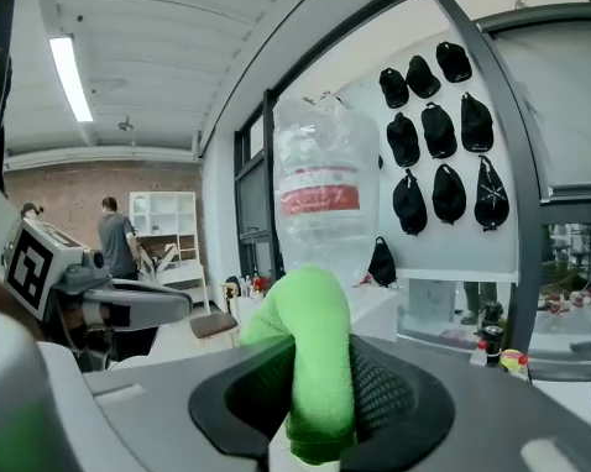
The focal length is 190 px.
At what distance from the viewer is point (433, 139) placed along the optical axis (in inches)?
23.72

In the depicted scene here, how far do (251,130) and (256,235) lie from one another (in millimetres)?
1450

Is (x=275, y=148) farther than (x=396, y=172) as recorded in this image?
No

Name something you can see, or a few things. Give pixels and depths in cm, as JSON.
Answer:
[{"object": "bottle", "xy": [322, 187], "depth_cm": 38.7}, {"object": "cloth", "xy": [310, 358], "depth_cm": 8.3}]

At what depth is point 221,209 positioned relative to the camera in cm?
240.0

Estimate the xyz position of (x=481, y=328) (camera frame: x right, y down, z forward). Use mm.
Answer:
(852, 429, 553)

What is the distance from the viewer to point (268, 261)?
213.1cm

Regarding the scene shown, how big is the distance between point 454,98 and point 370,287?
89.7 cm

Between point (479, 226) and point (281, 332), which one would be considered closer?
point (281, 332)

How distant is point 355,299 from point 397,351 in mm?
372

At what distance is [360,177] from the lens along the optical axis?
399 millimetres

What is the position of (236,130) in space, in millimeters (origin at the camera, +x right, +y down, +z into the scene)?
(-884, -1537, 2535)

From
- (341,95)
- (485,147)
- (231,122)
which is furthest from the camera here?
(231,122)

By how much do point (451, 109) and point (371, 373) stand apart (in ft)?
3.324

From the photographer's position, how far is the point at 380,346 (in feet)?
0.257

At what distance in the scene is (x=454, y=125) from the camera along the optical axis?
0.561 m

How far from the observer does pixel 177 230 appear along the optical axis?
9.227 feet

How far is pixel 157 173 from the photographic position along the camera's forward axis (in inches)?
111.36
